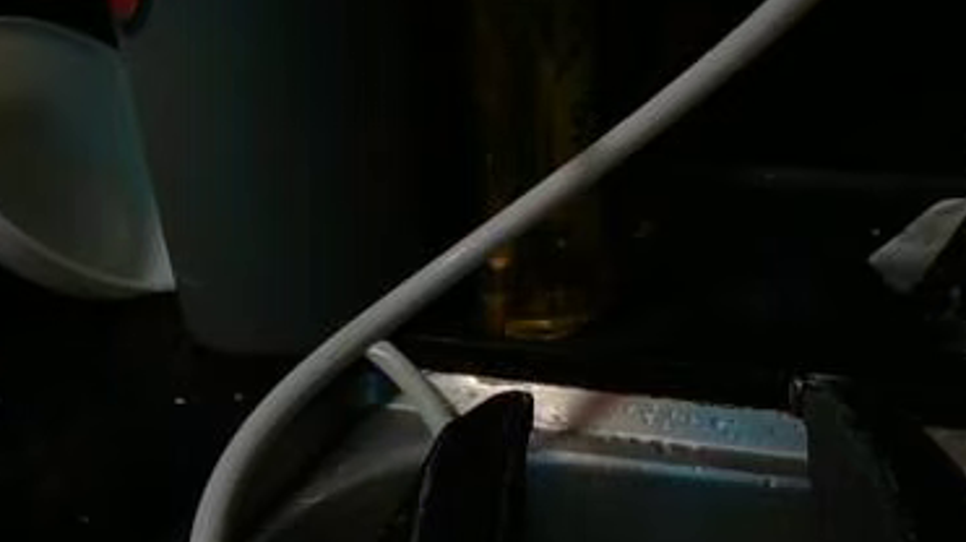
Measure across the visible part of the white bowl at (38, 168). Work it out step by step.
True size: about 13.0 cm
Edge pixels: (3, 19), (68, 293)
Size in pixels = sqrt((68 - 3)^2 + (293 - 19)^2) = 282 px
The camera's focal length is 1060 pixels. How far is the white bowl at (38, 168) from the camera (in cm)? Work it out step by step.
Depth = focal length * true size / size in pixels = 1060 * 13.0 / 282 = 48.9 cm
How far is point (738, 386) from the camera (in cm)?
42.5
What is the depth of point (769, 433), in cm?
40.6
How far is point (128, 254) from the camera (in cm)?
50.5
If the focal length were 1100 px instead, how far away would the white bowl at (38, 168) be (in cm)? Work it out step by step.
Depth = focal length * true size / size in pixels = 1100 * 13.0 / 282 = 50.7 cm
